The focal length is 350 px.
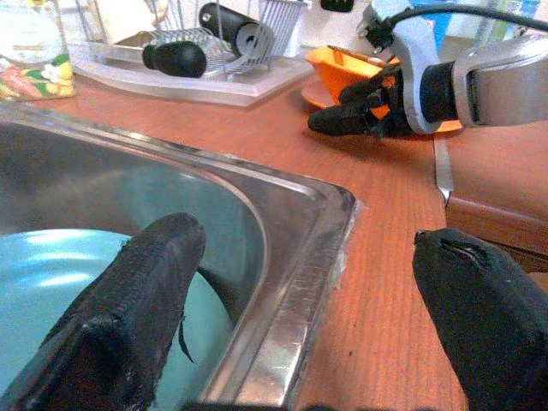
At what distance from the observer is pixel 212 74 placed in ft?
1.50

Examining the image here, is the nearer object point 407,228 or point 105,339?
point 105,339

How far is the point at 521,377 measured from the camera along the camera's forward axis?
62 millimetres

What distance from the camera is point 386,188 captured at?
11.23 inches

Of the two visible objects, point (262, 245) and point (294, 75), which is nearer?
point (262, 245)

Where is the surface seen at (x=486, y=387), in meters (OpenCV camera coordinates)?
(0.043, 0.037, 0.071)

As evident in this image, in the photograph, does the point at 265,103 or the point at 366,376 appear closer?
the point at 366,376

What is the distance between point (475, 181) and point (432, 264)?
0.910 feet

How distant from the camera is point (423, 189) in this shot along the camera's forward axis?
292 mm

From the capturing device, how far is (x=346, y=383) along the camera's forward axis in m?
0.14

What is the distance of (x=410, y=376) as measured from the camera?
0.489 feet

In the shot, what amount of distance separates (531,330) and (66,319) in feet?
0.27

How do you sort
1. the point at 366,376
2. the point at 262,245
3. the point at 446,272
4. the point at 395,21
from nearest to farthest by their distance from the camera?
the point at 446,272 < the point at 366,376 < the point at 262,245 < the point at 395,21

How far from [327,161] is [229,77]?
23.7 cm

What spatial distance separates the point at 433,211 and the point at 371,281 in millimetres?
105

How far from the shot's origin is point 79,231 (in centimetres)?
31.6

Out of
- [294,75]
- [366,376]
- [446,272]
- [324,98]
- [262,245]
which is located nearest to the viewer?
[446,272]

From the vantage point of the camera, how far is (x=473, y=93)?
0.26 m

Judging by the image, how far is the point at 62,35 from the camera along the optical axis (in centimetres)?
37.3

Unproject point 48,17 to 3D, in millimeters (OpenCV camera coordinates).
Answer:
(-236, -197, 353)

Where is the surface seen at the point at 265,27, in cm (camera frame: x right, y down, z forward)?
(-2.0, -30.0, 57.1)

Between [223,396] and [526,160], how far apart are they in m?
0.40

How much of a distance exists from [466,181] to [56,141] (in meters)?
0.38
